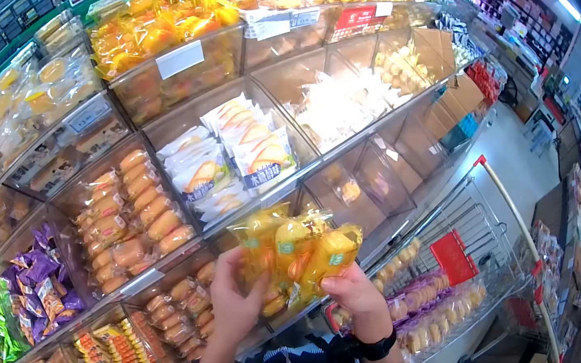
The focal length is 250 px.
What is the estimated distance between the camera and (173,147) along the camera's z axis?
1.789 feet

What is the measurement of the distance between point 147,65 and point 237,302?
42.9cm

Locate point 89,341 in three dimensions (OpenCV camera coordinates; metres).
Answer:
(-0.604, 0.484, 0.465)

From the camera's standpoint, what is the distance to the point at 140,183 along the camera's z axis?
47.3 centimetres

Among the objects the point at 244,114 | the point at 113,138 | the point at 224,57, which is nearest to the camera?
the point at 113,138

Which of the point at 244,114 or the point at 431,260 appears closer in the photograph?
the point at 244,114

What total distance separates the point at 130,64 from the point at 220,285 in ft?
1.33

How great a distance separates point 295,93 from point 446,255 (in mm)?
898

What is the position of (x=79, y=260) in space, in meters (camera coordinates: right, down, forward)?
(-0.499, 0.177, 0.421)

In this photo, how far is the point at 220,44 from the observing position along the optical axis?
0.47 meters

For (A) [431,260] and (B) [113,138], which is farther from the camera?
(A) [431,260]

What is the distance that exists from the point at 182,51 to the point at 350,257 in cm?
43.3

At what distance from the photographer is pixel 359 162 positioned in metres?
0.96

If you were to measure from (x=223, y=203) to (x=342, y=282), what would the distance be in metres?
0.39

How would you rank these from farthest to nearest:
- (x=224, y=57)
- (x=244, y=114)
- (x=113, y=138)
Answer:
(x=244, y=114)
(x=224, y=57)
(x=113, y=138)

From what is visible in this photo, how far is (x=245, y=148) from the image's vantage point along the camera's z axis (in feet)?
1.79

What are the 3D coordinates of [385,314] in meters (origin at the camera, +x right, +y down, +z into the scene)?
(0.135, 0.172, 0.288)

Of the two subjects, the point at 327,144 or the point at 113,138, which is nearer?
the point at 113,138

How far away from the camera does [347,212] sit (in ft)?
3.13

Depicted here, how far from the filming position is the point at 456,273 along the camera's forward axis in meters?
0.89

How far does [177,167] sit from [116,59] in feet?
0.88

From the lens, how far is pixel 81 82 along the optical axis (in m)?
0.31

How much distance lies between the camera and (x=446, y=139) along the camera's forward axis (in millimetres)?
1135
